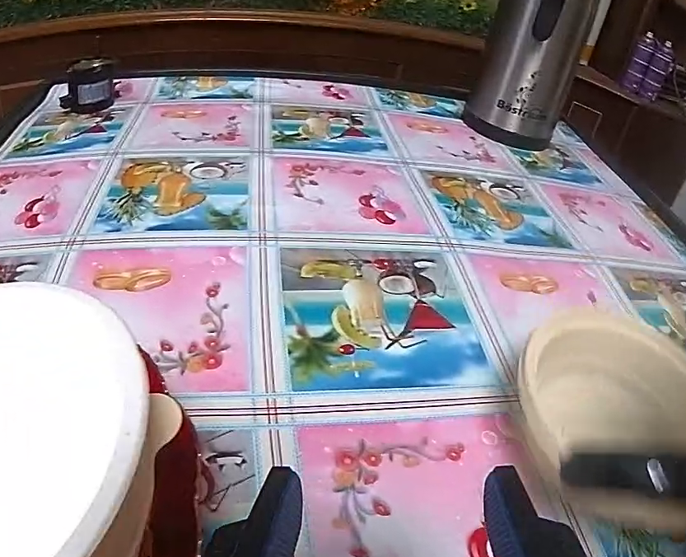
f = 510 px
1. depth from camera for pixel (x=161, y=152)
464 millimeters.
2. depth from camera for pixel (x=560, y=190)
540 millimeters.
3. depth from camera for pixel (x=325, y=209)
416 millimeters.
